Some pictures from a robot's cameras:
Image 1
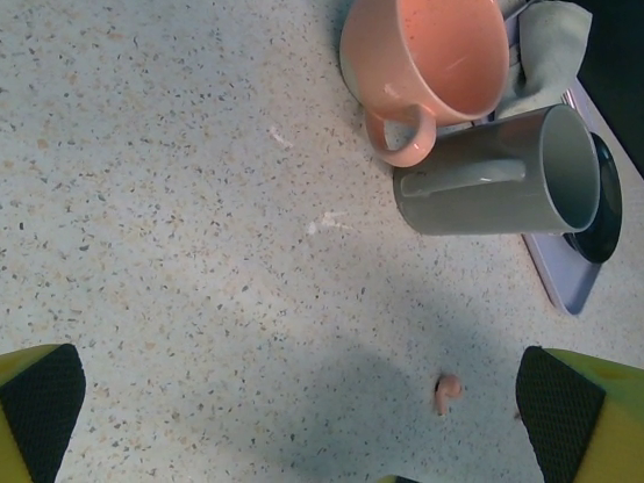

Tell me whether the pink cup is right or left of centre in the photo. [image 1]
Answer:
right
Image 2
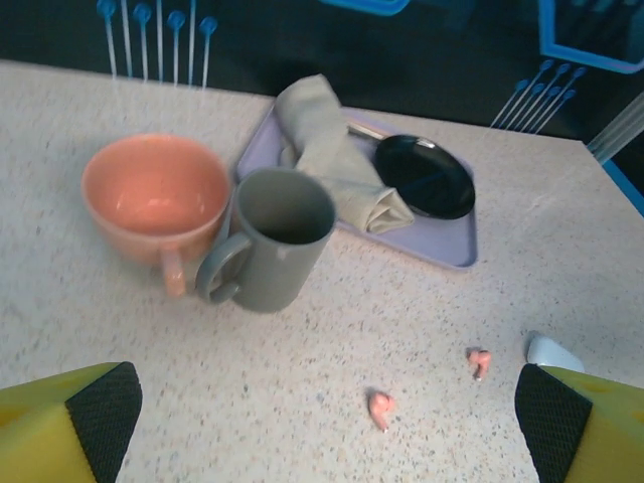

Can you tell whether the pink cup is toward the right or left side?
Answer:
left
